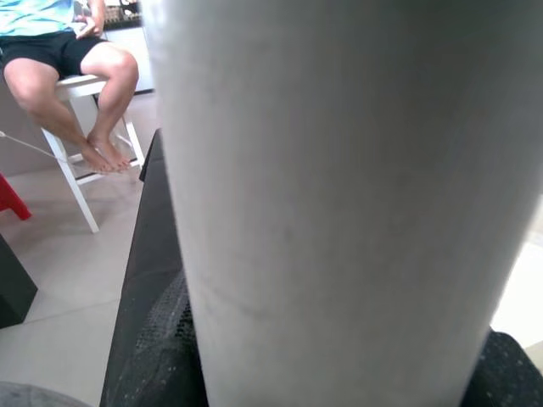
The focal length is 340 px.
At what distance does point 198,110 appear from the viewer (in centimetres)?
4.7

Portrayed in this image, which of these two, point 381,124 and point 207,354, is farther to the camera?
point 207,354

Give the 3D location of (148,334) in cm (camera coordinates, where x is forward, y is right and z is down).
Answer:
(6.3, -2.2, 2.5)

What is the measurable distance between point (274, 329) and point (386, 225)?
0.025 m

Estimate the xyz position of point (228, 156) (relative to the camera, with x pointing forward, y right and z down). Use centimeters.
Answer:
(4.7, -0.6, -0.6)

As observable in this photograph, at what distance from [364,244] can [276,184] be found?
0.57 inches

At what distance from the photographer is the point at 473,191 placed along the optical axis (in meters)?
0.044

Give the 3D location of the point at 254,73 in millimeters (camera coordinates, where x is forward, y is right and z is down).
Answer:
(41, -2, -15)

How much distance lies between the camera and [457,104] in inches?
1.56

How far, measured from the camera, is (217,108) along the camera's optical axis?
0.045 metres

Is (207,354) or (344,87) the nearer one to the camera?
(344,87)

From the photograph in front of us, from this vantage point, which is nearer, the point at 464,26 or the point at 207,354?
the point at 464,26

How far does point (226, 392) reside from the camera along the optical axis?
6.2 cm

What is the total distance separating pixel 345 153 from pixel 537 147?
2.5cm

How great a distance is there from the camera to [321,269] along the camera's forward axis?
49 mm

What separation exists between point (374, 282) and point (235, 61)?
35 millimetres

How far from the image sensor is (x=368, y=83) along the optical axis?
0.039m

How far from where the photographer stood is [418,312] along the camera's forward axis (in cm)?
5.2

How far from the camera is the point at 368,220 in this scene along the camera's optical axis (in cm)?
4.5
